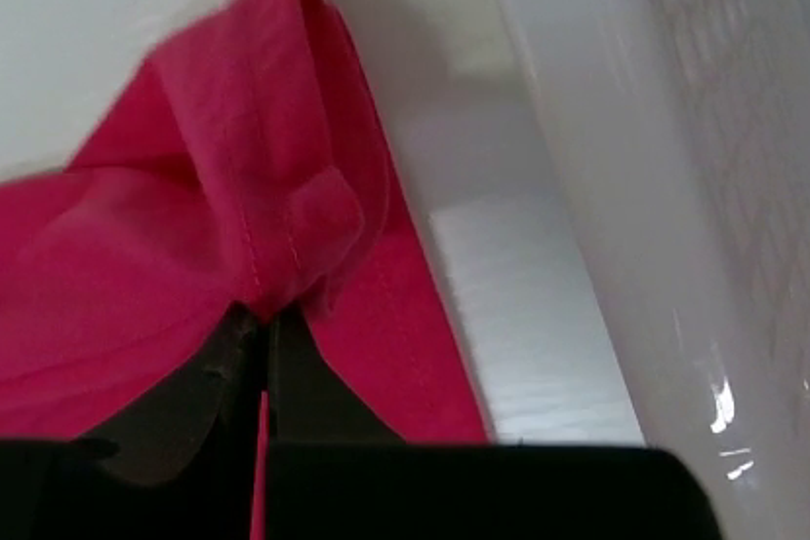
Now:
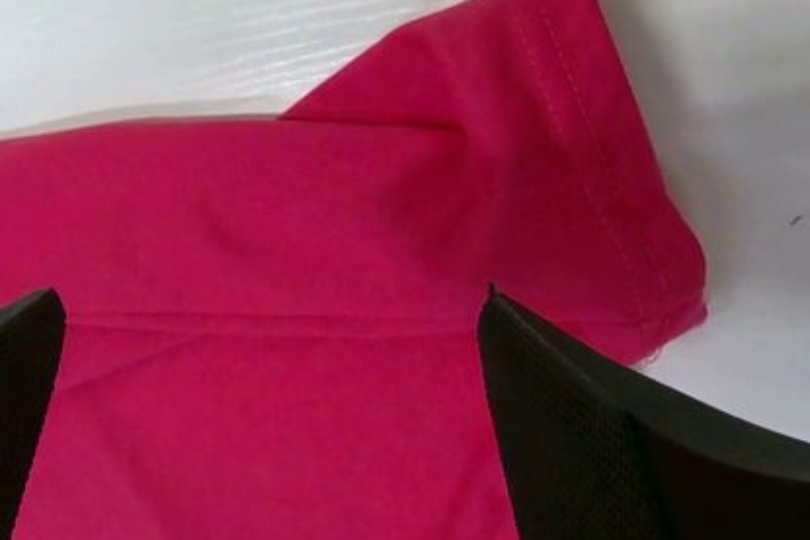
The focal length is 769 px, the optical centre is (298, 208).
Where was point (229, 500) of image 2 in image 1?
out of view
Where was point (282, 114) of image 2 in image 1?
[66, 165]
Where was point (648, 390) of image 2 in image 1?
on the gripper
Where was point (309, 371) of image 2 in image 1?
hidden
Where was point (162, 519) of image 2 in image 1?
out of view
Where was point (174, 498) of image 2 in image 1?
out of view
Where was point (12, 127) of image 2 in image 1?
out of view
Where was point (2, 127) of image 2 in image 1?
out of view
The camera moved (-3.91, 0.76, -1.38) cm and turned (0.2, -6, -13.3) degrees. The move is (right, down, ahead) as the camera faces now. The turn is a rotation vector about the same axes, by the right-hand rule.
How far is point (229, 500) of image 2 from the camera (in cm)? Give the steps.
Same point in image 1: out of view, so can't triangulate
Depth by eye ≈ 29.1 cm
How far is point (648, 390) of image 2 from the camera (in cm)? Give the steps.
Same point in image 1: it moves with the camera, so can't triangulate
Depth by eye ≈ 9.5 cm
